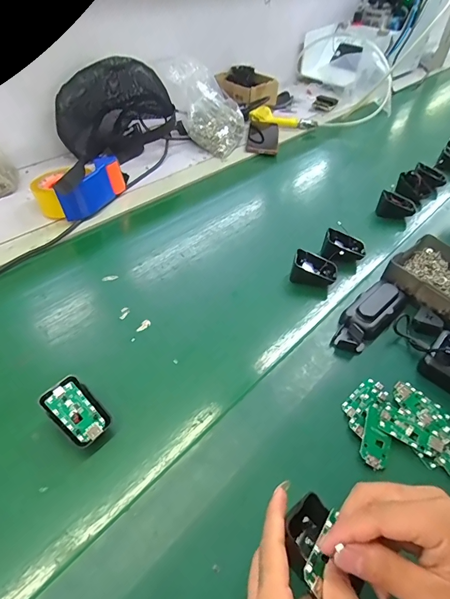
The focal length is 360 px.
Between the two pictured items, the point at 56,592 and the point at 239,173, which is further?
the point at 239,173

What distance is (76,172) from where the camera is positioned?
0.62 meters

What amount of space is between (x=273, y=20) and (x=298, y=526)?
138.4 centimetres

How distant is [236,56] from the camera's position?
1303mm

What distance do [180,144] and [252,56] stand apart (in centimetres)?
67.6

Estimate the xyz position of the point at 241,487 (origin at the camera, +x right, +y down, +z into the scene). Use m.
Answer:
(0.016, 0.180, 0.344)

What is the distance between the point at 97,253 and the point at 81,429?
0.37m

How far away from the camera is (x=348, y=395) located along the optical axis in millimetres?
416

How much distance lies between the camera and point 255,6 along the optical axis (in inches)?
45.58

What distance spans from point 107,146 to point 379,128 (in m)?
0.86

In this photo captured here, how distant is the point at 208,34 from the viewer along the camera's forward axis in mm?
1299

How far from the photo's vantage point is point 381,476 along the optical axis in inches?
14.20

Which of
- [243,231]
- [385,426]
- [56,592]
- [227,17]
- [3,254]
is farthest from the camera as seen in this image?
[227,17]

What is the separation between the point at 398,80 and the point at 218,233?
1452 millimetres

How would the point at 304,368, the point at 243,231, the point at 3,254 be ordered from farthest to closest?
the point at 243,231 → the point at 3,254 → the point at 304,368

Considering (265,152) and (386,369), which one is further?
(265,152)

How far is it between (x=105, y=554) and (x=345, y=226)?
771mm

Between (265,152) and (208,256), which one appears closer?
(208,256)

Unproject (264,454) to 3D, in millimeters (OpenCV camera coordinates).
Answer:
(41, 159, 369)

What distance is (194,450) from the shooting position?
361 mm

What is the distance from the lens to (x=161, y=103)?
2.609ft

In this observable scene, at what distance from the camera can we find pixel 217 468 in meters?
0.35

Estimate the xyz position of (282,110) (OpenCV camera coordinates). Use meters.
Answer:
(0.171, -0.561, 1.069)
